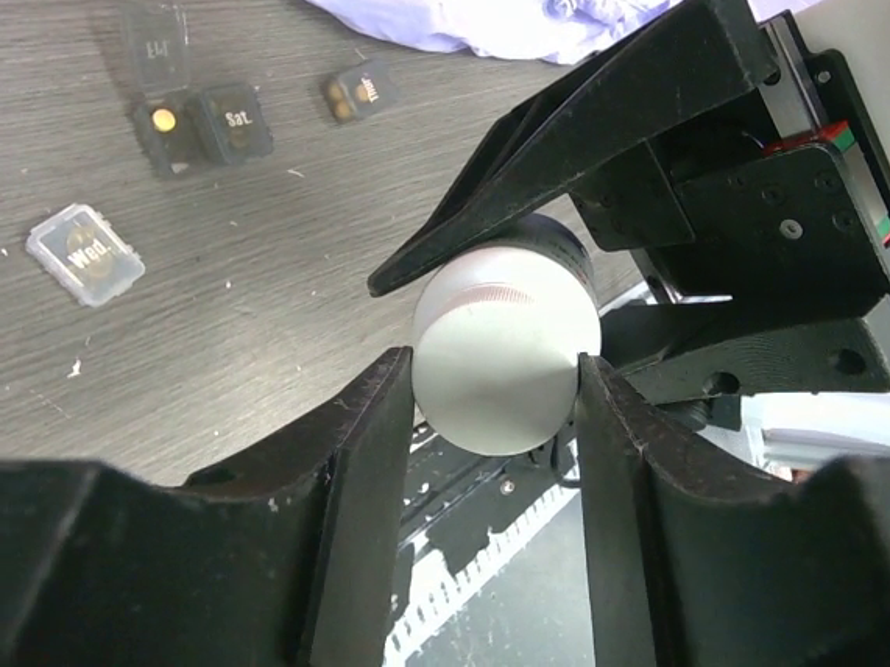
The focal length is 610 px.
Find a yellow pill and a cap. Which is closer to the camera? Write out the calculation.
Yellow pill: pixel (164, 120), depth ~ 30.0 cm
Cap: pixel (504, 323), depth ~ 13.5 cm
Compare the depths: 13.5 < 30.0
Answer: cap
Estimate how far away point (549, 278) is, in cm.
15.3
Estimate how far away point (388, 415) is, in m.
0.114
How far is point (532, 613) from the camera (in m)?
0.466
